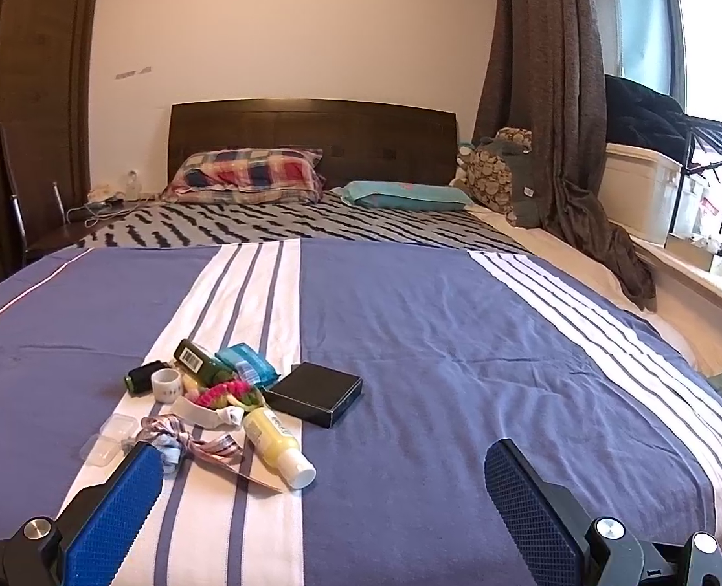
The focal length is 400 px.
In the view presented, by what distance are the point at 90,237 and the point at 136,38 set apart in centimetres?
143.2

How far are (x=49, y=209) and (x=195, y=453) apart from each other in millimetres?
1844

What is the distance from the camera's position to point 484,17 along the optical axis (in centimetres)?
177.1

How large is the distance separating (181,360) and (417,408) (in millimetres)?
257

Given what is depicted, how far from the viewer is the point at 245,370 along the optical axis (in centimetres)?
41.1

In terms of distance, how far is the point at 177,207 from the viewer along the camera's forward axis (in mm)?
1469

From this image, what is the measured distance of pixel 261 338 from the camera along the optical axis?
51.6cm

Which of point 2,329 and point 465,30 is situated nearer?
point 2,329

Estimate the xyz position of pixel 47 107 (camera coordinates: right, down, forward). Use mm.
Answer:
(-1496, -994, 1363)

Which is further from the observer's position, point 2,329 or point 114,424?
point 2,329

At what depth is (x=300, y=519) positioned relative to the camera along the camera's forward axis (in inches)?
9.99

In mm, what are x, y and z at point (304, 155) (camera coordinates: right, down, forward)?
(-245, -626, 1720)

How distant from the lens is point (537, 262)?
1.071 meters

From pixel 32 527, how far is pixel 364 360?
0.441 meters

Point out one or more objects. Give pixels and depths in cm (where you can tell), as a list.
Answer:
- white tape roll (164, 385): 36.6 cm
- blue striped bed (484, 364): 50.3 cm
- barcode (188, 355): 39.8 cm
- crumpled cloth scrap (186, 442): 29.5 cm
- clear plastic case (108, 438)
- black box (316, 393): 37.7 cm

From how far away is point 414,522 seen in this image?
0.851 feet

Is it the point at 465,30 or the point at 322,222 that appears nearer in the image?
the point at 322,222

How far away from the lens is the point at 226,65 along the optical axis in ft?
5.789
